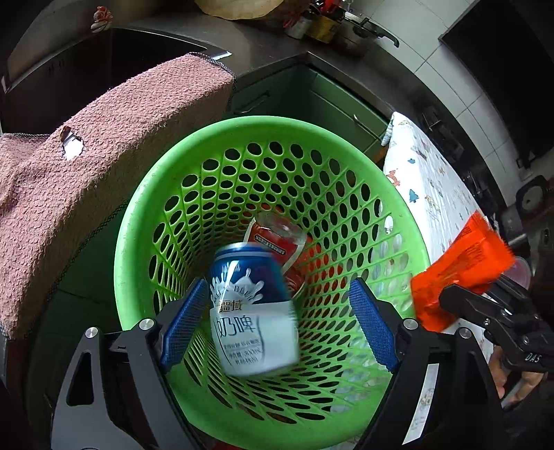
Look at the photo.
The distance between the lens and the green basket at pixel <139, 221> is 9.7cm.
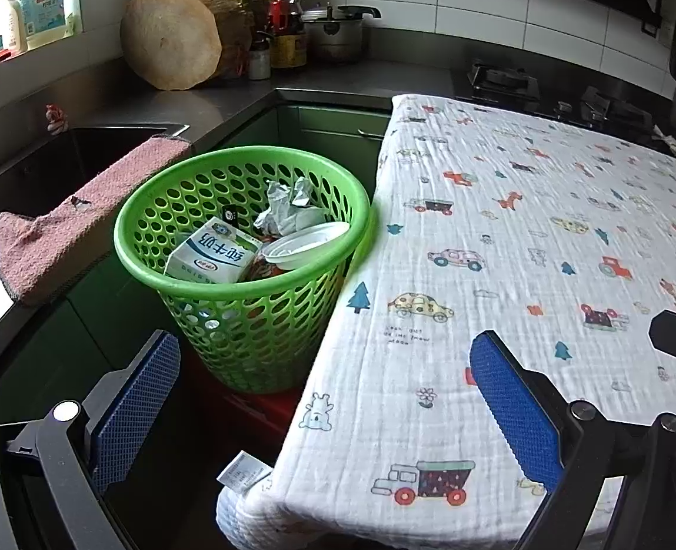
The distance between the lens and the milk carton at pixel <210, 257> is 32.1cm.
